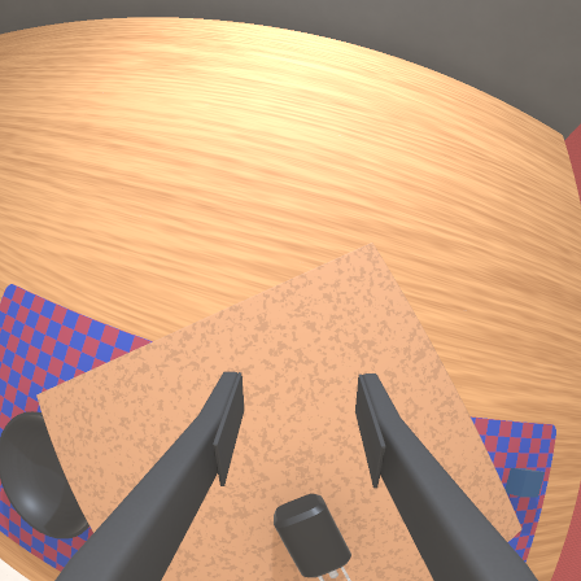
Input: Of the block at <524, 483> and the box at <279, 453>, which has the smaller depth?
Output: box
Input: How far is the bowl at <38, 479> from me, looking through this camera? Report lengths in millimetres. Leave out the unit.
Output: 213
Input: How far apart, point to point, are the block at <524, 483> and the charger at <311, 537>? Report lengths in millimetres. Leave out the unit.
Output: 226
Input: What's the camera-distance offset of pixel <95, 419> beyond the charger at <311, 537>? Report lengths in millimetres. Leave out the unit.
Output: 37
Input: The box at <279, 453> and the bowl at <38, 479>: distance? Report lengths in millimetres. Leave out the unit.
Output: 243
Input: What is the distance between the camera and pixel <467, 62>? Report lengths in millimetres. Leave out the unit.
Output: 376
